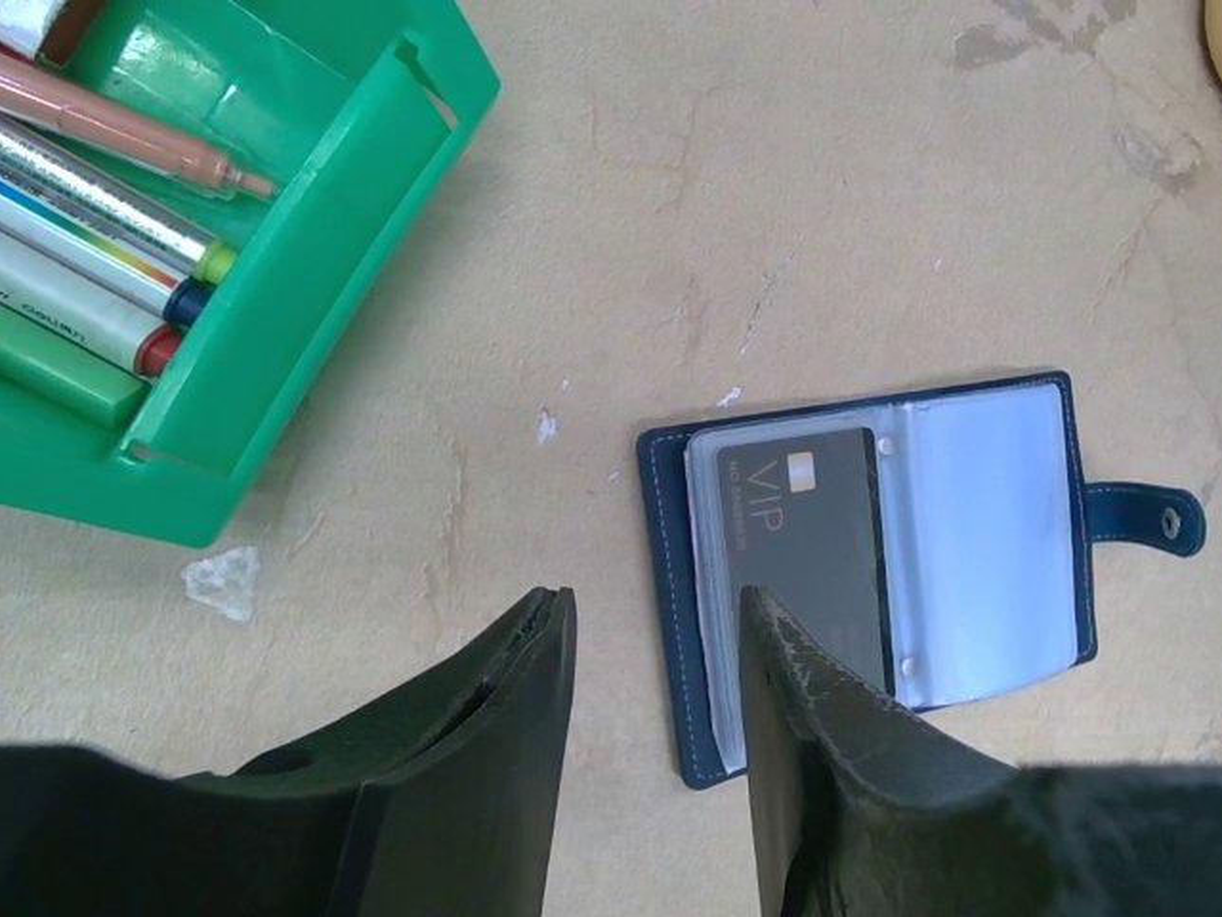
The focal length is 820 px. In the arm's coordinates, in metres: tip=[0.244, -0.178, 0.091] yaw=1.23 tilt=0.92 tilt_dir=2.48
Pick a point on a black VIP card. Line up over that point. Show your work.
Black VIP card: pixel (800, 501)
Going straight down, the gripper lands at: (554, 566)
Error right in the picture ≈ 0.068 m
Error up in the picture ≈ 0.017 m
Picture right, in the arm's axes = (cos(yaw), sin(yaw)) = (cos(1.23), sin(1.23)) = (0.334, 0.942)
Picture up, in the arm's axes = (-sin(yaw), cos(yaw)) = (-0.942, 0.334)
Move = error right * picture right + error up * picture up = 0.068 * (0.334, 0.942) + 0.017 * (-0.942, 0.334) = (0.007, 0.070) m
New position = tip + move = (0.244, -0.178) + (0.007, 0.070) = (0.251, -0.108) m
Length of the move = sqrt(0.007^2 + 0.070^2) = 0.070 m
Lined up to begin with (within 0.02 m)? 0.070 >= 0.02, so no
